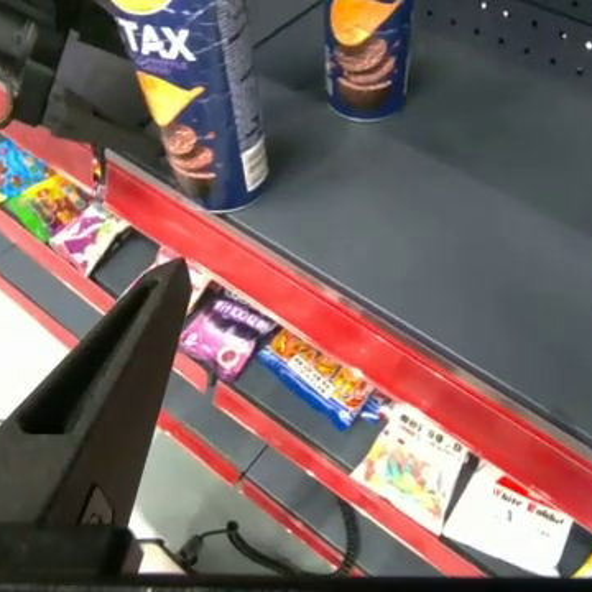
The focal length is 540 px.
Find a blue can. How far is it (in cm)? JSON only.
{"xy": [186, 35], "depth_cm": 25.8}
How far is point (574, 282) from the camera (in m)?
0.349
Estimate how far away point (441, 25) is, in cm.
50.5
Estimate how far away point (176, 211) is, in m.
0.383
